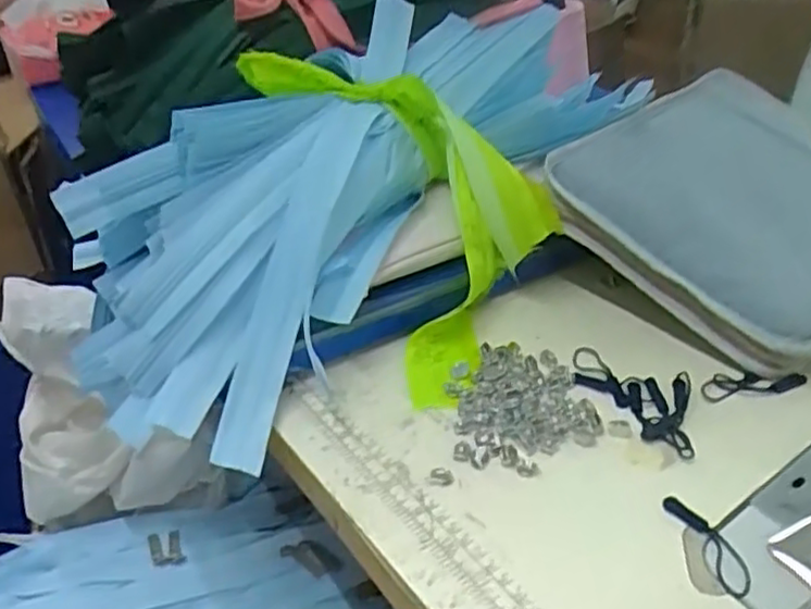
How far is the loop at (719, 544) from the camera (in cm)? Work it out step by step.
Edges: (671, 496), (745, 596)
Physical span: about 6.6 cm
Apparent span = sqrt((745 - 671)^2 + (596 - 496)^2) = 124 px
Focal length: about 730 px
Distance from the camera = focal length * physical span / apparent span = 730 * 6.6 / 124 = 38.9 cm
